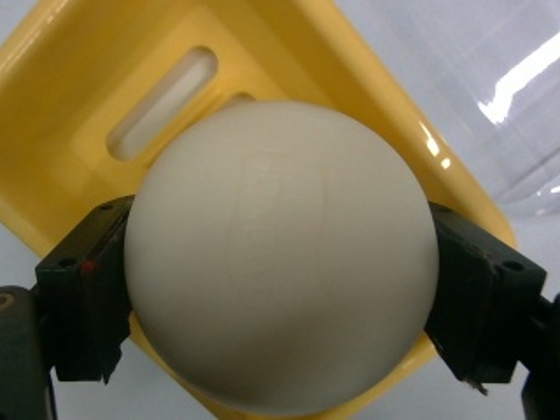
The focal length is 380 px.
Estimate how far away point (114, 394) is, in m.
0.149
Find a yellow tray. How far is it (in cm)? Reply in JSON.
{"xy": [88, 55], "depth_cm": 9.6}
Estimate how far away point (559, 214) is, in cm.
13.0
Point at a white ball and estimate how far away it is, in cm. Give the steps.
Location: (282, 249)
Edges: (126, 258), (436, 258)
Size in pixels = 436 - 126 = 310 px
Actual size ≈ 6.2 cm
Depth = focal length × actual size / size in pixels = 380 × 6.2 / 310 = 7.6 cm
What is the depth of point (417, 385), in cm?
14.7
